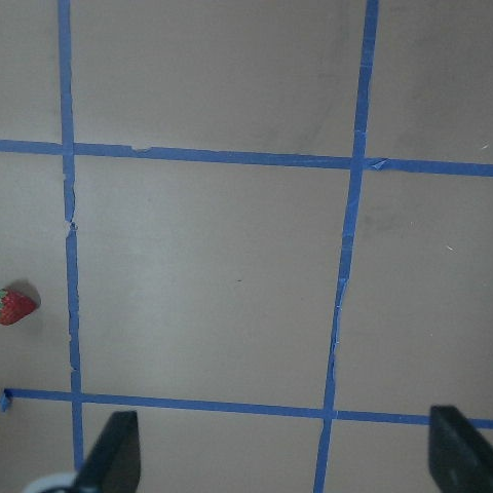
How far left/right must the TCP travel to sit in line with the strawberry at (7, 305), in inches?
8.6 to the left

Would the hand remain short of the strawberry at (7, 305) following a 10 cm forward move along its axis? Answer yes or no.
yes

